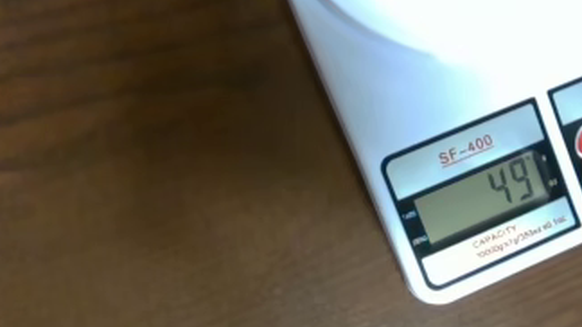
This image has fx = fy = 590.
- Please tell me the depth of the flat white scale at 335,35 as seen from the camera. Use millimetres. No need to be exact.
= 223
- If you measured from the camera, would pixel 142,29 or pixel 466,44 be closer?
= pixel 466,44
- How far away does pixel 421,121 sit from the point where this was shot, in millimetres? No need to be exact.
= 220
